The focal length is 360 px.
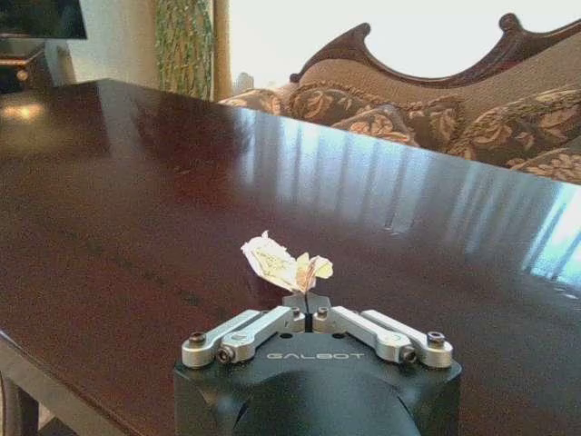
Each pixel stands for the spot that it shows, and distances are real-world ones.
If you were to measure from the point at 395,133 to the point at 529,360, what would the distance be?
1.220 m

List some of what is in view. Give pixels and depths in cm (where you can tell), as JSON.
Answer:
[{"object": "glossy dark counter", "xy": [137, 182], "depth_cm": 32.4}, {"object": "crumpled paper wad", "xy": [283, 265]}]

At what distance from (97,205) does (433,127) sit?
4.412 feet

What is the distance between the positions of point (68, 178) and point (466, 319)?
336 mm

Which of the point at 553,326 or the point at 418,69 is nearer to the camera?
the point at 553,326

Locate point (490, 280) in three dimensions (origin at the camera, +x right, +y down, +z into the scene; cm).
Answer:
(14.0, 4.1, 24.2)

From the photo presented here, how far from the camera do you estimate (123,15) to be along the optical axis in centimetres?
235.0

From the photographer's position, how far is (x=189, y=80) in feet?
6.266

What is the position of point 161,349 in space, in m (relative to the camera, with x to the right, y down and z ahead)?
(-0.063, 0.065, 0.177)

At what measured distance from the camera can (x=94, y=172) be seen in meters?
0.333

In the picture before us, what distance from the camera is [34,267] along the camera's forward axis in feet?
0.699

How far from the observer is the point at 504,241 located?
28.8cm

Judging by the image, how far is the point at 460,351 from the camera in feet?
0.615

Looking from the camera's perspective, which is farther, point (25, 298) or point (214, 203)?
point (214, 203)

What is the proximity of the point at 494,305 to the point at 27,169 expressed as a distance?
0.394m

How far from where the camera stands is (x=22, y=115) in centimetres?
44.1

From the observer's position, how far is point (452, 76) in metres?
1.485
